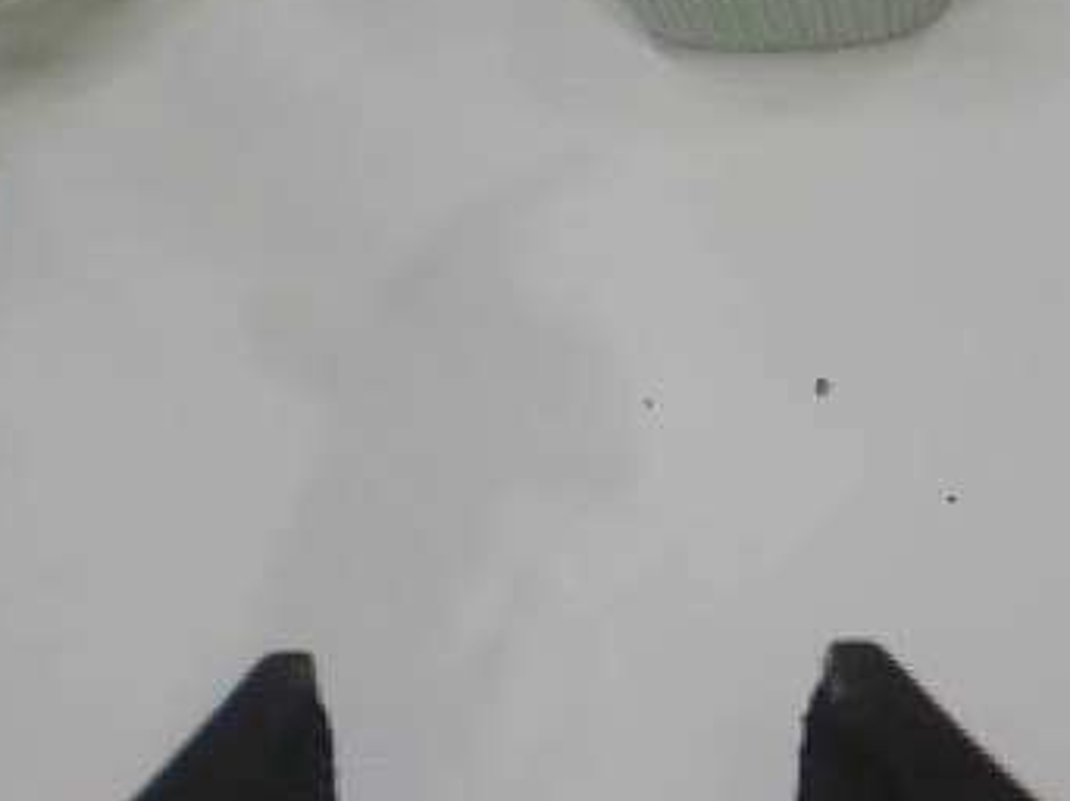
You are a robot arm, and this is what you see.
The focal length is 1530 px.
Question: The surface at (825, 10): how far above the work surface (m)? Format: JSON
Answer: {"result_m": 0.032}

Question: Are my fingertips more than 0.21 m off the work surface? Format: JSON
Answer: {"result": true}

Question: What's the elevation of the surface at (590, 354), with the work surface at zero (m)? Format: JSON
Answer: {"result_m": 0.000}

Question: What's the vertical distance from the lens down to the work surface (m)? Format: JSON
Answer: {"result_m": 0.476}

